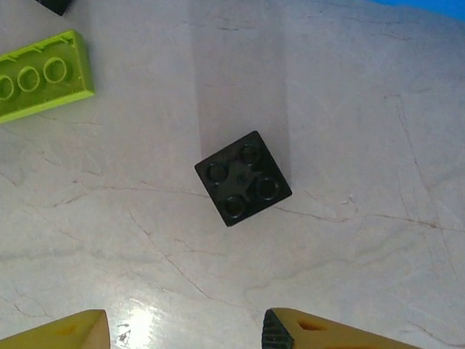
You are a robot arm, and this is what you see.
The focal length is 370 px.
Nudging the lime-green lego at (x=43, y=76) sideways with fingers on its right side in the camera's view: toward the gripper or away from the gripper?
away from the gripper

Seen from the camera, in which direction would pushing the lime-green lego at (x=43, y=76) sideways never bring it nearer to the small black cube-like plastic brick at (x=243, y=178): left or right?
left

If a printer prints this photo starting from its top edge, which of the small black cube-like plastic brick at (x=243, y=178) or the lime-green lego at (x=43, y=76) gets printed first?
the lime-green lego

